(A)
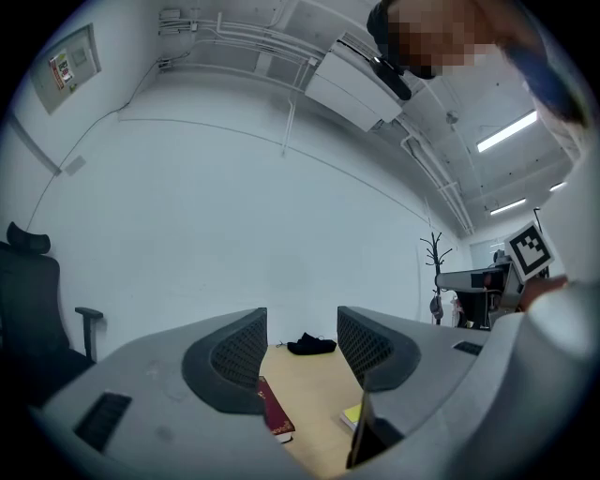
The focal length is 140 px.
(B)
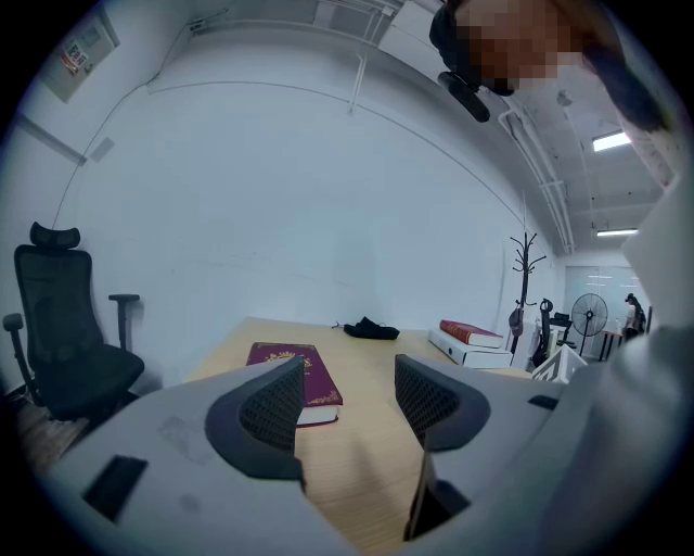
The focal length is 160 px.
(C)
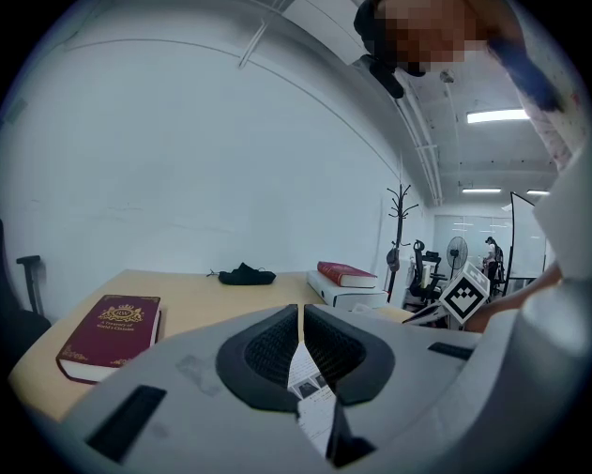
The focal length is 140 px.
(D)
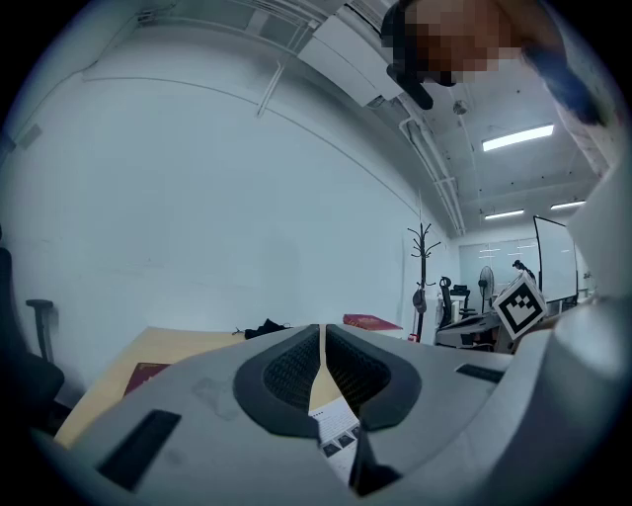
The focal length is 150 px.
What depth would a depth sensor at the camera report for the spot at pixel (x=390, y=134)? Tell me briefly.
Approximately 1.845 m.
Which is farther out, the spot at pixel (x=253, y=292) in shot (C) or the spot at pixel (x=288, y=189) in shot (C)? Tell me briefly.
the spot at pixel (x=288, y=189) in shot (C)
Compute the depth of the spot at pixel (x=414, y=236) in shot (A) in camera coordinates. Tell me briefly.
Approximately 1.538 m.
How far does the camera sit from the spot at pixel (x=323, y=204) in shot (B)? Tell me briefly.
About 0.732 m.
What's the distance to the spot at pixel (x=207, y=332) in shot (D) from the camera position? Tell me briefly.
The spot at pixel (x=207, y=332) in shot (D) sits about 0.511 m away.
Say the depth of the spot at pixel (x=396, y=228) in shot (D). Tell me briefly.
Looks like 1.560 m.
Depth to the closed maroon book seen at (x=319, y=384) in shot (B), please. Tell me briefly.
About 0.248 m.
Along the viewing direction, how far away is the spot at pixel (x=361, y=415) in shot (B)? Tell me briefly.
The depth is 0.235 m.
